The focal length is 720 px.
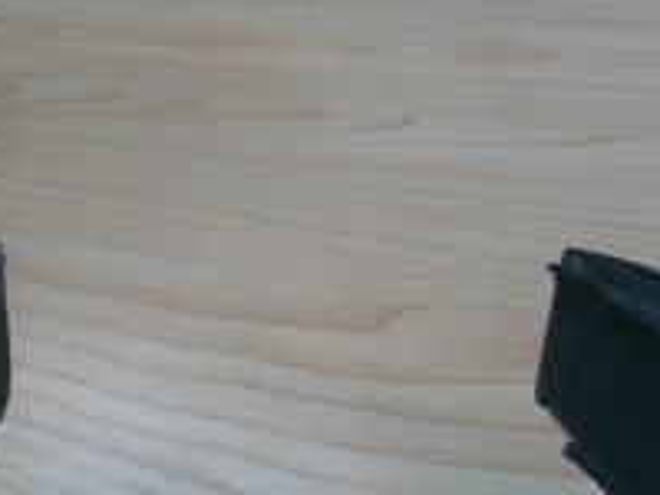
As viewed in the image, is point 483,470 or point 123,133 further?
point 123,133

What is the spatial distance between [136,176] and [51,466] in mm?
116

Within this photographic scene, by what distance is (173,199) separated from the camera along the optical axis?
0.747ft

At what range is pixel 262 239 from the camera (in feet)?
0.693

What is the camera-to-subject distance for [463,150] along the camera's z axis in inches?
9.85

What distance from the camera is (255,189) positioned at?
0.761 ft

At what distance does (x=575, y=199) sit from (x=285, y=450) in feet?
0.405

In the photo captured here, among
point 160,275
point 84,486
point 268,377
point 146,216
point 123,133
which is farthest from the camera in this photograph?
point 123,133

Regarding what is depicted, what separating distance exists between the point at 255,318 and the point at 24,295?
0.067m

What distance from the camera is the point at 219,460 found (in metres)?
0.151

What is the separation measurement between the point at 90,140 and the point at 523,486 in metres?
0.189

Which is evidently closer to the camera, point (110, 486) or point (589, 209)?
point (110, 486)

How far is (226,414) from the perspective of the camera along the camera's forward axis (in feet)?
0.528

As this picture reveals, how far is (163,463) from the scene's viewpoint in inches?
5.90

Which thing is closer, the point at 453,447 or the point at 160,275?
the point at 453,447

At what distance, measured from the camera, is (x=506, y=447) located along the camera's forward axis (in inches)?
6.20

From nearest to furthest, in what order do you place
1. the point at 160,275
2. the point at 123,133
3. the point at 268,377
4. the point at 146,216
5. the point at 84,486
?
the point at 84,486, the point at 268,377, the point at 160,275, the point at 146,216, the point at 123,133

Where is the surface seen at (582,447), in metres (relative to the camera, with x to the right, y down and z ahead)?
(0.031, 0.025, 0.097)

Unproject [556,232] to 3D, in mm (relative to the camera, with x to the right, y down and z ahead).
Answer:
(62, -4, 215)

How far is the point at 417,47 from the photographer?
1.038 feet

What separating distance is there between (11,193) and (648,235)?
0.196 metres

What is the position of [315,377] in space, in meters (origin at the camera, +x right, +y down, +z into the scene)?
(-0.004, 0.031, 0.170)
